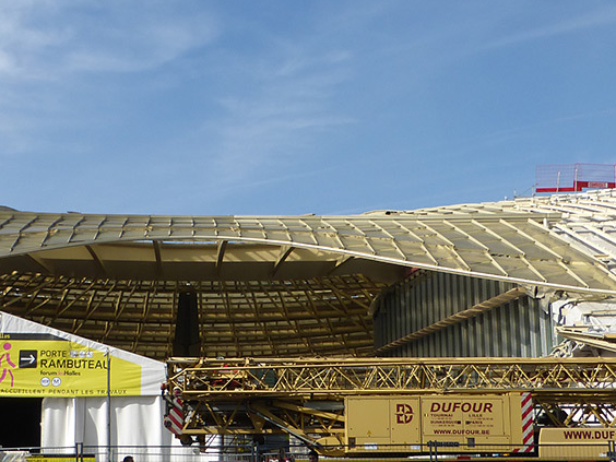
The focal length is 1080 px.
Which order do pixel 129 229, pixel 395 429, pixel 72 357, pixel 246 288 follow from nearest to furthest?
pixel 395 429 < pixel 72 357 < pixel 129 229 < pixel 246 288

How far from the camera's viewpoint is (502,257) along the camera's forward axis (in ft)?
125

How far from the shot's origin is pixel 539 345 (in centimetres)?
3874

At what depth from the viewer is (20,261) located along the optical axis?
150 ft

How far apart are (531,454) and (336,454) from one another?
4.45 m

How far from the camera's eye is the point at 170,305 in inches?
2613

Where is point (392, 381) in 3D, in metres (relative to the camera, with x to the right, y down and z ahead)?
(2.08, 3.73, 26.81)

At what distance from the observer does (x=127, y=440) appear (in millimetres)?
28960

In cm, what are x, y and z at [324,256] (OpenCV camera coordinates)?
(70, 107, 4573)

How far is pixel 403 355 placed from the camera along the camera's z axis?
53.8m

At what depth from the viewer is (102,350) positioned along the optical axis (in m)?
29.8

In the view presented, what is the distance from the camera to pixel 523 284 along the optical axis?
36475mm

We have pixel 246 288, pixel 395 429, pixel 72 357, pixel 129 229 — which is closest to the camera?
pixel 395 429

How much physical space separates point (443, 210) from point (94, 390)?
25.5 m

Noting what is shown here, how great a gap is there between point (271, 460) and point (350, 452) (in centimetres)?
213

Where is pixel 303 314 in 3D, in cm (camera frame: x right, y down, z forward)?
(-32, 507, 6584)

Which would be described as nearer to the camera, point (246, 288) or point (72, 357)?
point (72, 357)

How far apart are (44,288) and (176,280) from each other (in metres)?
11.5

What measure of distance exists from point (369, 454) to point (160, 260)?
22.1 meters

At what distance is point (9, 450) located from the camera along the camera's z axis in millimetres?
25386

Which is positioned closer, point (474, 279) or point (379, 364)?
point (379, 364)

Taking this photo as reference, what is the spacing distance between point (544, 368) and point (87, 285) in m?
37.3

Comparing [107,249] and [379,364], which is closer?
[379,364]
